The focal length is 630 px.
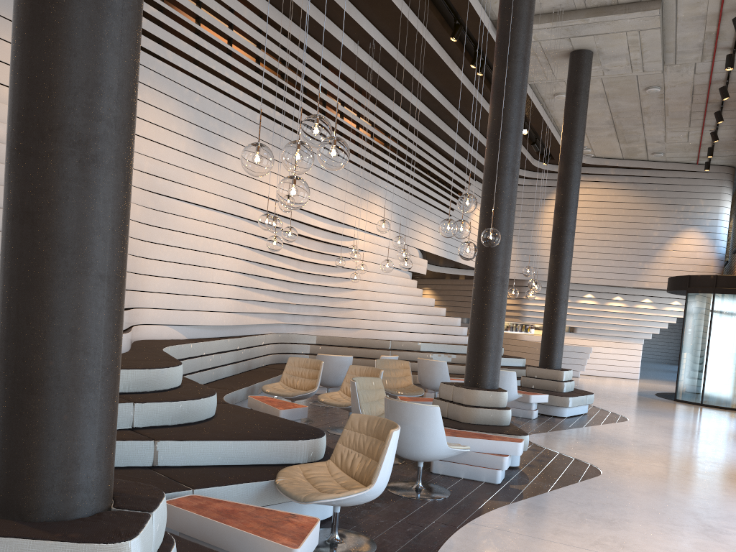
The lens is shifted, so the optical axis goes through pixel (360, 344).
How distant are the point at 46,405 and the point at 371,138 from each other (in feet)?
34.8

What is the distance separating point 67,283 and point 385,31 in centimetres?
930

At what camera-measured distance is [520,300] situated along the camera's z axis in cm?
1908

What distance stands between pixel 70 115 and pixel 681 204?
61.0ft

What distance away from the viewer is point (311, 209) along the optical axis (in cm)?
984

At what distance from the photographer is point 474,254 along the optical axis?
5509mm

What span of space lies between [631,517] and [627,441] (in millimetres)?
3672

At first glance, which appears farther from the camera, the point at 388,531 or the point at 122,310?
the point at 388,531

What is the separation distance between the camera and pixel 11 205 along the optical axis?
6.29 ft

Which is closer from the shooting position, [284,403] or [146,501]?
[146,501]

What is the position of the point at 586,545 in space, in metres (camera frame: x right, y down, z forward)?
(1.50, 1.34, 4.21)

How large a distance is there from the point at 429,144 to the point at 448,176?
5.30 feet

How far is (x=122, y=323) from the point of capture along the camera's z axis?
7.00 ft

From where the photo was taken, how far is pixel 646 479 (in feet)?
20.5

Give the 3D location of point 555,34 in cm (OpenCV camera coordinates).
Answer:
(307, -488, 999)

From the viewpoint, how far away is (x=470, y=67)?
11.4m

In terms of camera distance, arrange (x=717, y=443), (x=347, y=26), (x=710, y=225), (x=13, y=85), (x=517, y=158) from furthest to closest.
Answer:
(x=710, y=225) → (x=347, y=26) → (x=717, y=443) → (x=517, y=158) → (x=13, y=85)

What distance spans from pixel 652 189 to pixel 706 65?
6.95 m

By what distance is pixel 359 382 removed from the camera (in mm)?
6355

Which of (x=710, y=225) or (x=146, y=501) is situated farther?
(x=710, y=225)

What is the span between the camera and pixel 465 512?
15.6 feet

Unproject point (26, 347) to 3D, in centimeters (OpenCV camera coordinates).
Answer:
(-101, 1, 191)

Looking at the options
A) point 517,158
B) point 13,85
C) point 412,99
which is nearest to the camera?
point 13,85
